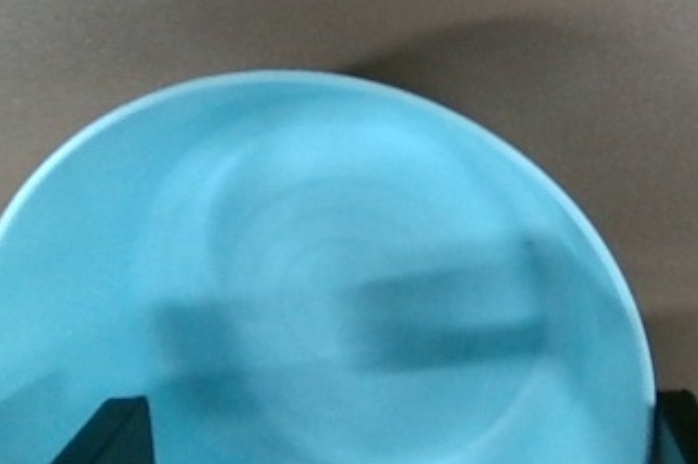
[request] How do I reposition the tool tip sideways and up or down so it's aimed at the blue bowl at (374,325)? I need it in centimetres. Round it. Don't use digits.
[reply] Left: one centimetre and up: one centimetre.
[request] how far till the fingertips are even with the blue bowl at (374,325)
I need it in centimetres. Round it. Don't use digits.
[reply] Two centimetres.
